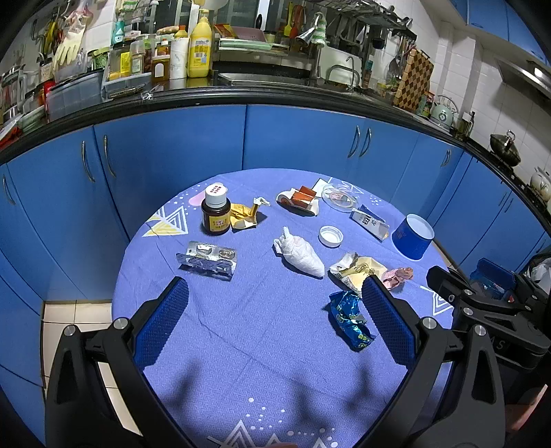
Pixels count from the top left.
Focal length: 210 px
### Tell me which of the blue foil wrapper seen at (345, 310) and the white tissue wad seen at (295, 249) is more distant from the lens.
The white tissue wad.

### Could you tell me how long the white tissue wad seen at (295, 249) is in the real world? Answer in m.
0.080 metres.

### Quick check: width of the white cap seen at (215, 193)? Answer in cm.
2.9 centimetres.

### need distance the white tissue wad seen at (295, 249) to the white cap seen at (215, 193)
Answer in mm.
133 millimetres.

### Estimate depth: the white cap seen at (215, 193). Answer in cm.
28.1 centimetres.

